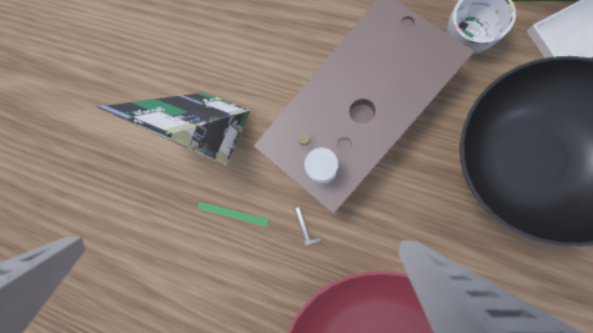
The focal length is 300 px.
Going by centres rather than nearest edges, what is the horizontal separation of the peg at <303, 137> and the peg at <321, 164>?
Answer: 3 cm
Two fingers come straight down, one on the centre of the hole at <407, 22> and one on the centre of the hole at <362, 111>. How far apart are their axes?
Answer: 10 cm
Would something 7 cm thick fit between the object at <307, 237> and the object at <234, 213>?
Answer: no
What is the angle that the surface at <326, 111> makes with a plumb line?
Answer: 90°
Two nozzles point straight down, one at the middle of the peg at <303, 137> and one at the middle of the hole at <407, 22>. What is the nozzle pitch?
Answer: 15 cm
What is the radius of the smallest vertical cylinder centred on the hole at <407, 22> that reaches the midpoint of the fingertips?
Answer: 22 cm
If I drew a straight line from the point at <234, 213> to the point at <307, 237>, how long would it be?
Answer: 9 cm
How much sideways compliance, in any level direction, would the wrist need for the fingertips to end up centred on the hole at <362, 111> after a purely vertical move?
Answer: 12 cm
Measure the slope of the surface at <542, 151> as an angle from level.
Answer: 0°
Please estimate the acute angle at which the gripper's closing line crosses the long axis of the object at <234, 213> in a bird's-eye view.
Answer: 13°
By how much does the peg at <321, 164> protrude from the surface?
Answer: 3 cm
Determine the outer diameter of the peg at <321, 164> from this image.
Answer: 3 cm
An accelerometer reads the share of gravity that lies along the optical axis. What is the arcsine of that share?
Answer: 79°
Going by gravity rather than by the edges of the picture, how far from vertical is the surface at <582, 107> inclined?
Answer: 47°
